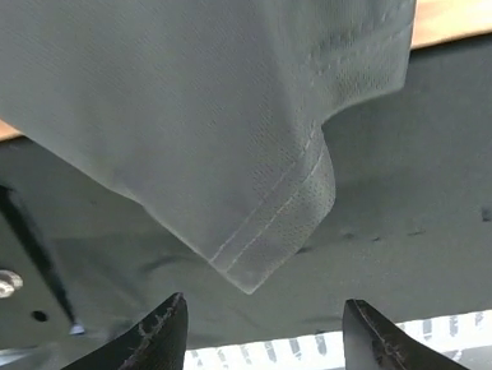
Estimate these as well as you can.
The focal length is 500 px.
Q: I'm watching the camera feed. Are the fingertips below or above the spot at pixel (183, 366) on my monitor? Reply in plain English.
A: In the 2D image, the fingertips are above the spot at pixel (183, 366).
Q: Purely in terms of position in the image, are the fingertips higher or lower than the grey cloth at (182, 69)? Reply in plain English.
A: In the image, the fingertips appear lower than the grey cloth at (182, 69).
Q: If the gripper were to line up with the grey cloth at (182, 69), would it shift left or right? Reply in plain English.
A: Looks like left.
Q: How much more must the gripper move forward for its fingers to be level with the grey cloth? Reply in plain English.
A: Roughly 5.7 cm.
